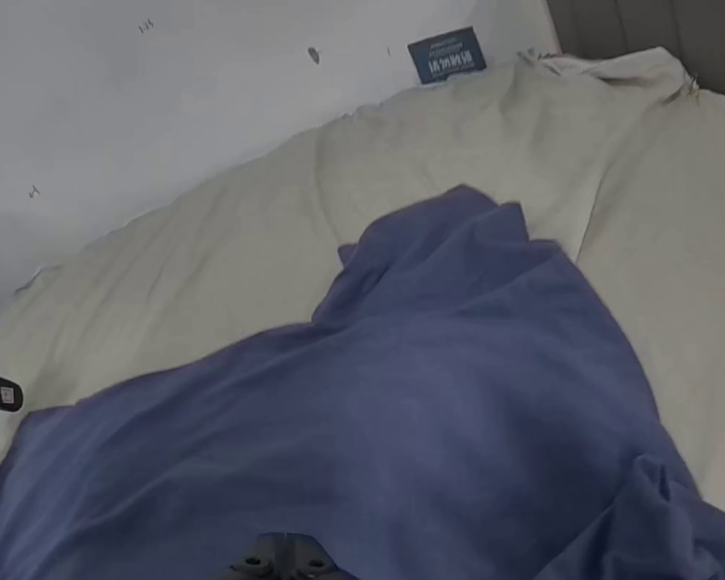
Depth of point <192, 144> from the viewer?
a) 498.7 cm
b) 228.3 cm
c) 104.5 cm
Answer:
c)
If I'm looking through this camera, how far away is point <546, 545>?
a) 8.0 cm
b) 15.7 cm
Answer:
b)
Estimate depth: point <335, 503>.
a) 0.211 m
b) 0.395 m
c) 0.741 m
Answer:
a)
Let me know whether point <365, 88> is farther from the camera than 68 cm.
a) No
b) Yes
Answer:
b)
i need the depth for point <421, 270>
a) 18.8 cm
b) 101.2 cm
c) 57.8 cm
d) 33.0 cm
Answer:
d)
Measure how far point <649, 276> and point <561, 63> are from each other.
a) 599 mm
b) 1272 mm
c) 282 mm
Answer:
a)
